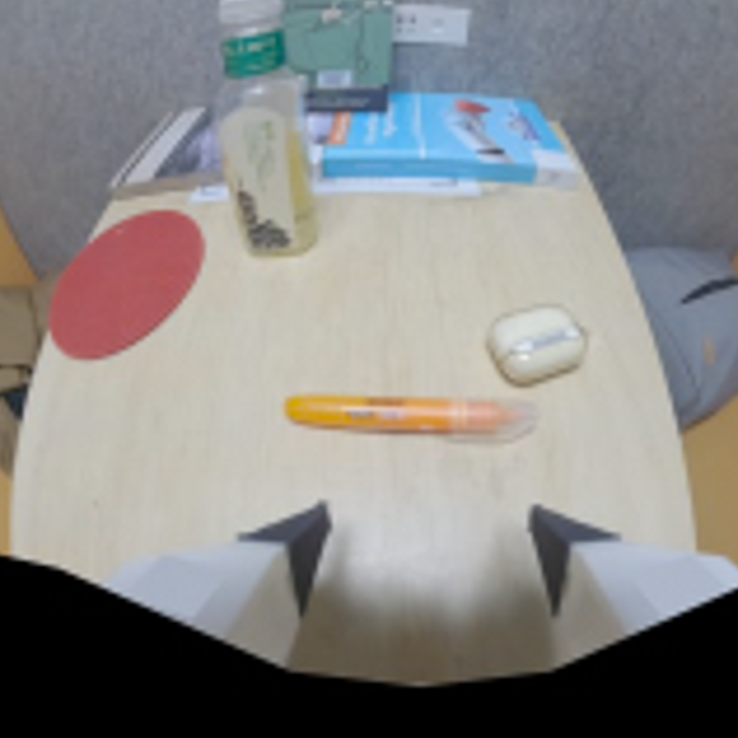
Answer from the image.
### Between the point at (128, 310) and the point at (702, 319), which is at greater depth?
The point at (702, 319)

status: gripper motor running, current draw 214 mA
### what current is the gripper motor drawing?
it's drawing 214 mA

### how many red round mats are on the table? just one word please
one

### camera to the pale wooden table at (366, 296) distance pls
28.0 cm

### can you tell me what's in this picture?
a pale wooden table with an orange marker, a cream earbud-style case, a red round mat, a drink bottle and some books at the back, with gripper jaws in front.

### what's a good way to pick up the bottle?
grip it gently around the middle, keeping it upright

